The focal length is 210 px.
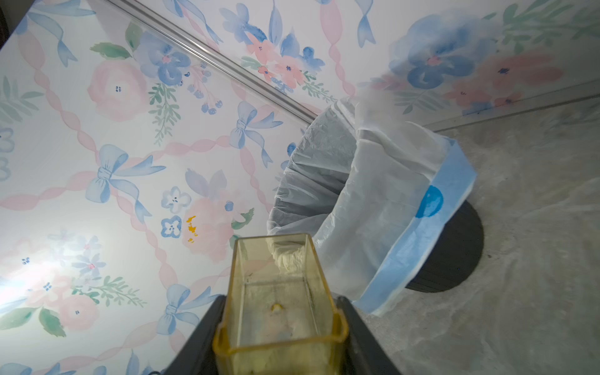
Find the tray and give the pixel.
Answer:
[279,292]

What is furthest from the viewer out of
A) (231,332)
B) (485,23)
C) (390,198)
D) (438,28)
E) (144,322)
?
(144,322)

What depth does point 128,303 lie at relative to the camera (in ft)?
1.880

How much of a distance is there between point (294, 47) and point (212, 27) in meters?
0.222

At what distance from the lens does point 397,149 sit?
0.659 ft

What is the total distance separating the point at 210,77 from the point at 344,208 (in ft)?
2.005

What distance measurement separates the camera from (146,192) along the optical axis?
576 mm

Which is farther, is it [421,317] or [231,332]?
[421,317]

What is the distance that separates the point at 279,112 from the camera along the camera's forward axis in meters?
0.703

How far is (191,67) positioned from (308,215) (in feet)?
1.768

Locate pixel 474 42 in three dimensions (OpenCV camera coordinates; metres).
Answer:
(0.281, -0.203, 0.314)

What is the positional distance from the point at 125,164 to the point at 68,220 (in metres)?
0.178

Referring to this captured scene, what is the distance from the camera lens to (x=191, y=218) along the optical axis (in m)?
0.616

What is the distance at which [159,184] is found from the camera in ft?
1.924

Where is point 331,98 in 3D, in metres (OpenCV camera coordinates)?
(0.125, -0.235, 0.596)

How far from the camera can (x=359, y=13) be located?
0.352m

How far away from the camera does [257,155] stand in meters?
0.682

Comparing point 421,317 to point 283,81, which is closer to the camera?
point 421,317
